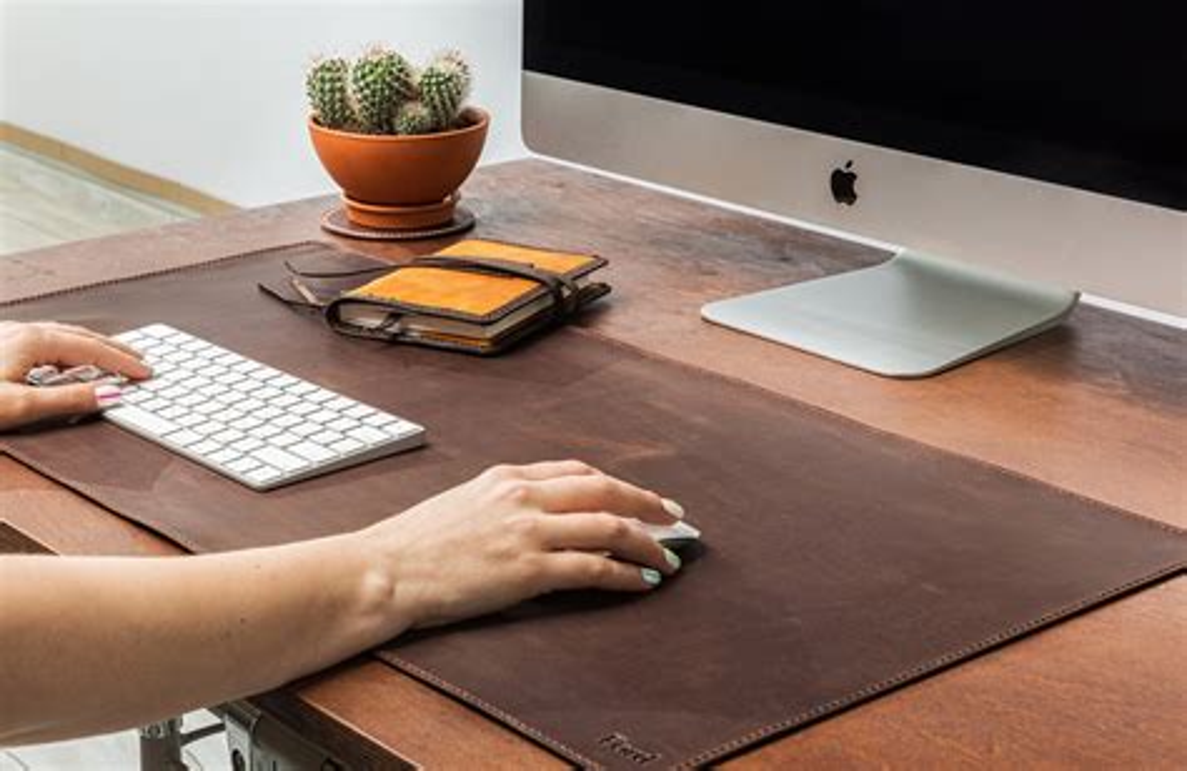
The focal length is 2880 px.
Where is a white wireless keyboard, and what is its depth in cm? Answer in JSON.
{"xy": [249, 414], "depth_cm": 179.1}
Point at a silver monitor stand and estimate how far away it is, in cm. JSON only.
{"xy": [897, 316], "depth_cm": 198.7}
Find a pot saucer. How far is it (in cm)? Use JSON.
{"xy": [394, 234], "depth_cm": 218.7}
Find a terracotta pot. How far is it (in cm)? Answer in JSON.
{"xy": [401, 161], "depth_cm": 216.0}
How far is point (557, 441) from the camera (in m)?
1.767
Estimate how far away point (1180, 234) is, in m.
1.784
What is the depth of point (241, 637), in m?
1.526
